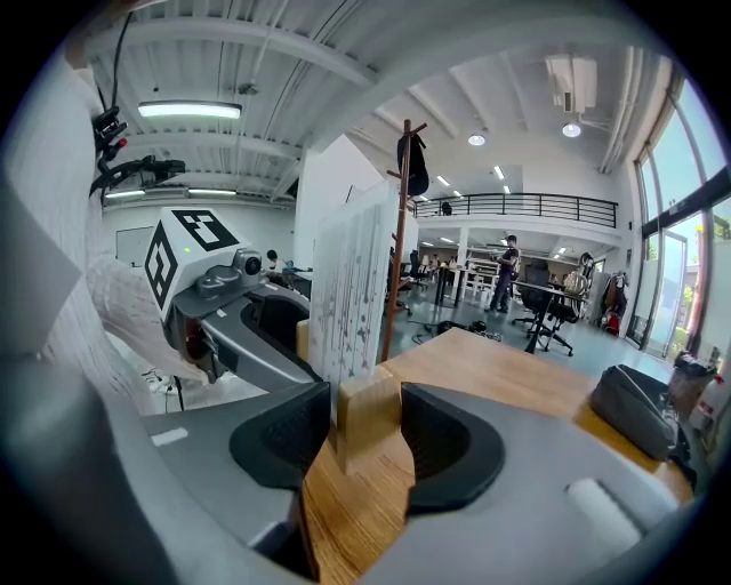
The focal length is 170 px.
Input: If you measured straight from the spot at (402, 194) to the spot at (422, 389) with a ruler, what would you get (centimeters)?
Output: About 79.1 cm, straight-line.
Input: From the camera's point of view, how much farther is the spot at (348, 183) than the spot at (422, 389) (centimeters)?
Output: Approximately 286.1 cm.
Input: Is the spot at (464, 321) or the spot at (402, 194) the nearer one?
Output: The nearer one is the spot at (402, 194).
Input: does the spot at (410, 431) sit closer to the lens than the spot at (273, 154) does
Reply YES or NO.
Output: YES
Input: What is the direct line distance between the spot at (273, 154) and the spot at (396, 369) (centimeters)?
Output: Approximately 348.9 cm.
